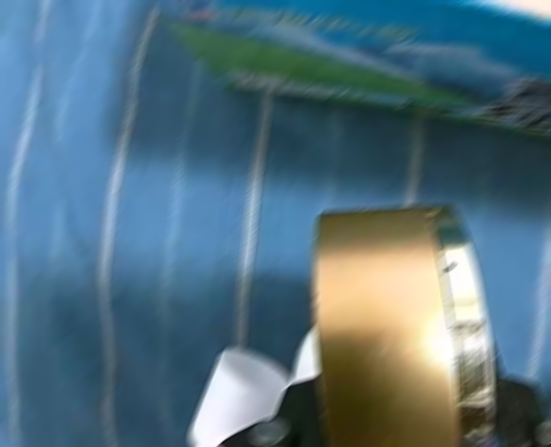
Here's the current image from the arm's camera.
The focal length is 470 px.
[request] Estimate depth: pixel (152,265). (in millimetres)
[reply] Close to 222 millimetres.
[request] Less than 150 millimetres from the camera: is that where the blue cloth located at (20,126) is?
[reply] Nope
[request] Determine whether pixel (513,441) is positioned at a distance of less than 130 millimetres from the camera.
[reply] Yep
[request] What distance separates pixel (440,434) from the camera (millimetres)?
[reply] Looks like 75 millimetres.
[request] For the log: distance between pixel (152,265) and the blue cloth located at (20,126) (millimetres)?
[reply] Estimated: 112 millimetres.
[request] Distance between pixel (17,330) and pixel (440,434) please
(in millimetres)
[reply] approx 243 millimetres
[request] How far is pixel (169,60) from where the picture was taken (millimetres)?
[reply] Looks like 220 millimetres.
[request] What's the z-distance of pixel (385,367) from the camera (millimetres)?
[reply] I'd estimate 78 millimetres.
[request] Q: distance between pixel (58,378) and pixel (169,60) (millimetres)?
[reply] My estimate is 177 millimetres.
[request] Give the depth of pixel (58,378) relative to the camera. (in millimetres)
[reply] Estimated at 235 millimetres.
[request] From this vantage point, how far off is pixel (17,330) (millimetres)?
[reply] Somewhere near 237 millimetres.
